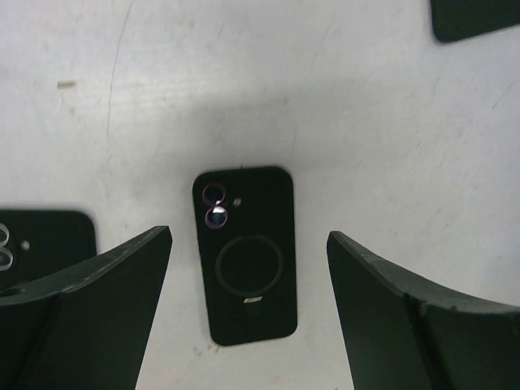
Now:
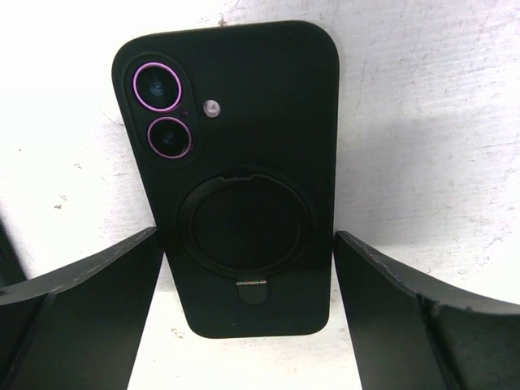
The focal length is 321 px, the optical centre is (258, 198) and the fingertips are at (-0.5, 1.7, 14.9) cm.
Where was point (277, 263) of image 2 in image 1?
[268, 287]
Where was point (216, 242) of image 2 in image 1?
[234, 274]
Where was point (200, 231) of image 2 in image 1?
[226, 268]
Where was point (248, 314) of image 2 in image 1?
[249, 325]
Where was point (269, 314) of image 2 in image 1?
[262, 323]
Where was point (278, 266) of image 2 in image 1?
[268, 288]
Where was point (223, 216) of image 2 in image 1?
[239, 258]
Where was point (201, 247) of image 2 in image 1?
[225, 278]
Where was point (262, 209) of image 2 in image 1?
[260, 254]
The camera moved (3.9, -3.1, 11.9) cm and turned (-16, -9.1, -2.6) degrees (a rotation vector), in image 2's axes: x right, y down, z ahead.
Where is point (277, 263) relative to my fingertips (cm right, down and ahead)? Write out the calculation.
In image 1: (268, 287)
Lens distortion: small
Without the rotation = (268, 287) rotated by (16, 9.1, 2.6) degrees = (317, 197)
Shift in y = 197 - 263 = -66 px
Pixels from centre = 197 - 198 = -1 px
Depth = (focal length * move down - pixels from centre * move ahead) / shift = (321 * (-3.1) - (-1) * 11.9) / (-66) = (-995.1 - (-11.9)) / (-66) = -983.2 / (-66) = 14.9 cm
Right of the camera = (x - centre x) * depth / focal length = (277 - 258) * 14.9 / 321 = 0.9 cm
Down from the camera = (y - centre y) * depth / focal length = (263 - 198) * 14.9 / 321 = 3.0 cm
From the fingertips = (right, down, depth) - fingertips = (0.9, 3.0, 14.9) - (-0.5, 1.7, 14.9) = (1.4, 1.3, 0.0) cm
Between the fingers? yes
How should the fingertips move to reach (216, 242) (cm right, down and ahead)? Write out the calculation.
In image 1: (234, 274)
Lens distortion: small
Without the rotation = (234, 274) rotated by (16, 9.1, 2.6) degrees = (284, 183)
Shift in x = 284 - 216 = 68 px
Pixels from centre = 284 - 258 = 26 px
Depth = (focal length * move right - pixels from centre * move ahead) / shift = (321 * 3.9 - 26 * 11.9) / 68 = (1251.9 - 309.4) / 68 = 942.5 / 68 = 13.9 cm
Right of the camera = (x - centre x) * depth / focal length = (216 - 258) * 13.9 / 321 = -1.8 cm
Down from the camera = (y - centre y) * depth / focal length = (242 - 198) * 13.9 / 321 = 1.9 cm
From the fingertips = (right, down, depth) - fingertips = (-1.8, 1.9, 13.9) - (-0.5, 1.7, 14.9) = (-1.3, 0.2, -1.0) cm
Between the fingers? yes
